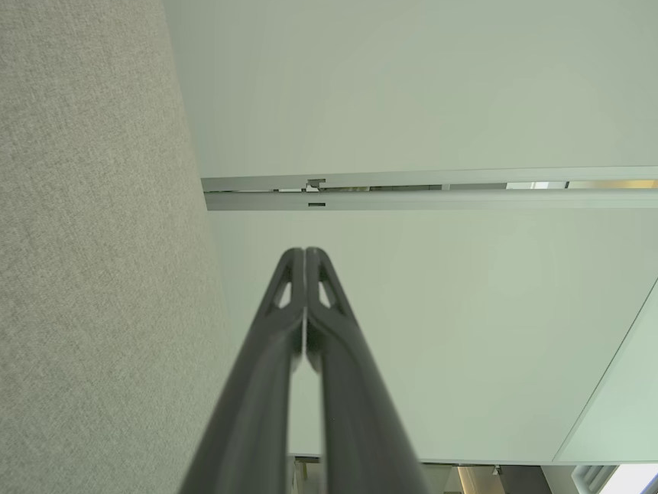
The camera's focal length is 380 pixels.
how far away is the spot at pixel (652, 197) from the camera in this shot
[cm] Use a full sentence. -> The spot at pixel (652, 197) is at a depth of 75.9 cm.
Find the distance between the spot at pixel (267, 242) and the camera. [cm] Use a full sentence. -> In this image, the depth of the spot at pixel (267, 242) is roughly 81.6 cm.
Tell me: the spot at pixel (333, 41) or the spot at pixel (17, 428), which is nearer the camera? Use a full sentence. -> Between the spot at pixel (17, 428) and the spot at pixel (333, 41), the nearer to the camera turns out to be the spot at pixel (17, 428).
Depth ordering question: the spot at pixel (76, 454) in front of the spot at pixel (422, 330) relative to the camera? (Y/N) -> Y
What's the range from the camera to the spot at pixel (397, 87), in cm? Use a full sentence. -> The spot at pixel (397, 87) is at a depth of 64.3 cm.
